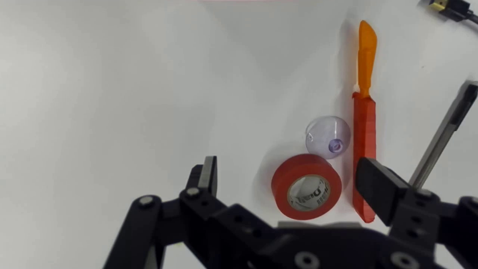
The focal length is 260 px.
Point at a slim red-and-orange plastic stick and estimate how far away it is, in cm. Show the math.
Pixel: (364, 127)
Edge pixels: (353, 121), (375, 121)
Apparent size = 375 - 353 = 22 px
Physical size: about 1.9 cm
Depth = focal length * physical size / apparent size = 260 * 1.9 / 22 = 22.5 cm
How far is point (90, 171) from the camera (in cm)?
23.9
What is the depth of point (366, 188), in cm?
14.7
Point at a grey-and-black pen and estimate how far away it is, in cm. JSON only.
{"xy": [436, 155], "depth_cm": 26.4}
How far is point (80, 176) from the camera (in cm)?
24.0
